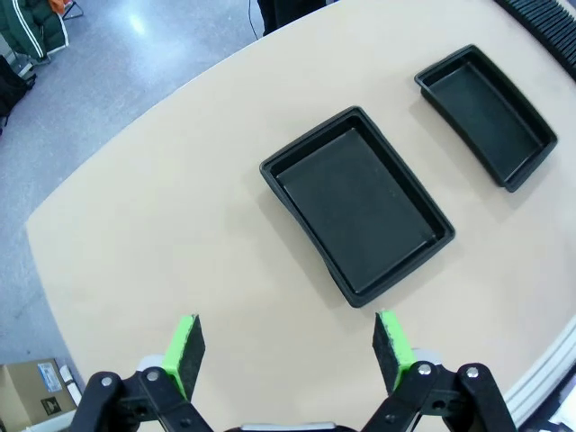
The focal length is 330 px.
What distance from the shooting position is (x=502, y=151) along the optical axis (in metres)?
0.356

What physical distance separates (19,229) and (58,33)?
1.301m

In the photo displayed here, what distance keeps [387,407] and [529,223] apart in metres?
0.389

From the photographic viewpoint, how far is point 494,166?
12.96 inches

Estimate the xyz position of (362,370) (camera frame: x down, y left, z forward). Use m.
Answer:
(0.166, -0.082, 0.326)

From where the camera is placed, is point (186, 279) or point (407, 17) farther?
point (407, 17)

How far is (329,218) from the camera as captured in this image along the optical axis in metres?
0.362

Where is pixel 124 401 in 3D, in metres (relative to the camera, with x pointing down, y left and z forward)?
(0.058, 0.052, 0.082)

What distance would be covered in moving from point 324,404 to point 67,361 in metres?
1.484

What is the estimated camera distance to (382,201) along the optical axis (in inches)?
14.17

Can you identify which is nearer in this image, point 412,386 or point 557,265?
point 412,386

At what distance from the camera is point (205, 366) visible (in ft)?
1.120

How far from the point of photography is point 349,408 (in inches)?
12.50

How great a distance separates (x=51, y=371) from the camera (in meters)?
1.129

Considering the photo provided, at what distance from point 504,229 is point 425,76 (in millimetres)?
218

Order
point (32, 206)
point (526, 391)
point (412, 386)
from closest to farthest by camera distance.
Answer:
point (412, 386) → point (526, 391) → point (32, 206)

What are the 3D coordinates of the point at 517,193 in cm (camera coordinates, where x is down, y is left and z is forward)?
(-3.4, -29.9, 34.6)

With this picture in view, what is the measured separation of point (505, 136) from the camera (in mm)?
360

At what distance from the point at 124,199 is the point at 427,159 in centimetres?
39.3

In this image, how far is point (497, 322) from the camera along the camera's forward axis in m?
0.319

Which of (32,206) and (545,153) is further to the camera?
(32,206)

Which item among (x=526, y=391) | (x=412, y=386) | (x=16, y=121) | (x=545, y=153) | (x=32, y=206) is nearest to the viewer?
(x=412, y=386)

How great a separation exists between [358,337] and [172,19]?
6.447 ft
